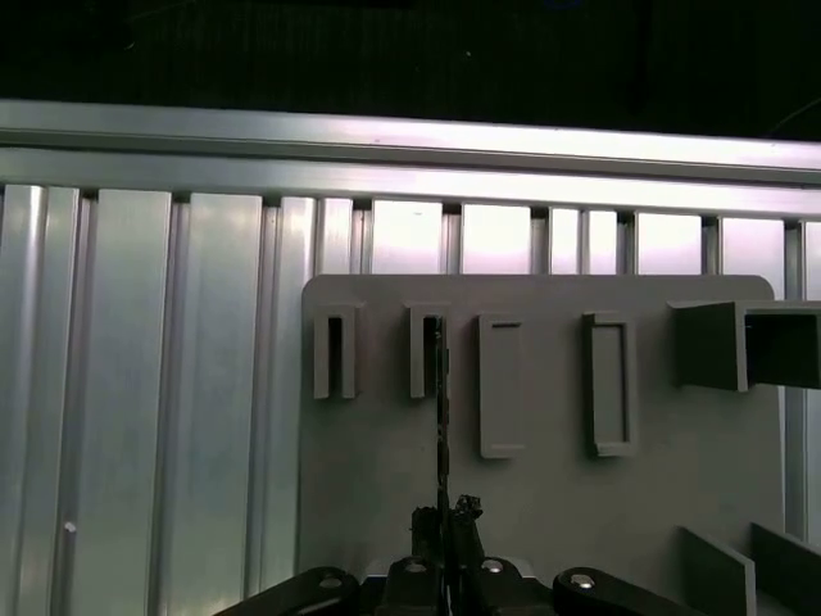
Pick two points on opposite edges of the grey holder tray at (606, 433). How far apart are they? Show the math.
Physical span ≈ 20.7 cm
Opposite edges: (300, 445), (780, 445)
Apparent span = 780 - 300 = 480 px
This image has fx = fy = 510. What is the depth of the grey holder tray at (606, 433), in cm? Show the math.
Distance from the camera = focal length · physical span / apparent span = 510 · 20.7 / 480 = 22.0 cm
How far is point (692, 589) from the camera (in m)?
0.21
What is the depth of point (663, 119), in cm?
106.4
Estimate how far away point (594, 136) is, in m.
0.23
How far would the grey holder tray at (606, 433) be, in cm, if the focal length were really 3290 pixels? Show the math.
Distance from the camera = focal length · physical span / apparent span = 3290 · 20.7 / 480 = 141.9 cm
